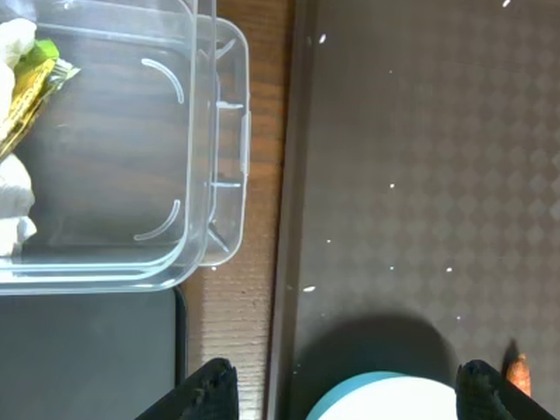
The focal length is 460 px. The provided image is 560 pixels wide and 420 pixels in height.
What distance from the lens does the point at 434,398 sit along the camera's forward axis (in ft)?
0.778

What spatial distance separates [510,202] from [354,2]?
0.167 metres

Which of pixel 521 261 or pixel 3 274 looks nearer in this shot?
pixel 3 274

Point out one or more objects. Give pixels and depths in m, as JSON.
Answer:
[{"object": "wrapper", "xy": [6, 103], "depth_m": 0.225}]

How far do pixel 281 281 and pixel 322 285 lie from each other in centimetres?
2.5

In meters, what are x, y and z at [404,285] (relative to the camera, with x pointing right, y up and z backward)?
(0.080, -0.049, -0.283)

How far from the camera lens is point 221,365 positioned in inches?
3.59

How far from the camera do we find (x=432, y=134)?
28.8 cm

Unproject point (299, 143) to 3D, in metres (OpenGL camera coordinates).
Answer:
(0.013, 0.040, -0.279)

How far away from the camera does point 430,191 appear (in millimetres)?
287

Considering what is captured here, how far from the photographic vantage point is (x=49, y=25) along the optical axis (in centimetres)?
26.6

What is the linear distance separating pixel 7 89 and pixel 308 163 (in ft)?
0.495

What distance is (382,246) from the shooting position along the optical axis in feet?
0.927

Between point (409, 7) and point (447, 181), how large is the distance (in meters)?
0.115

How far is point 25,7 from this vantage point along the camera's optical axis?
25.7 centimetres

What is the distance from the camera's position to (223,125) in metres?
0.276

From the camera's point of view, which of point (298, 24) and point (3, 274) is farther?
point (298, 24)

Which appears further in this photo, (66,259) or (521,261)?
(521,261)
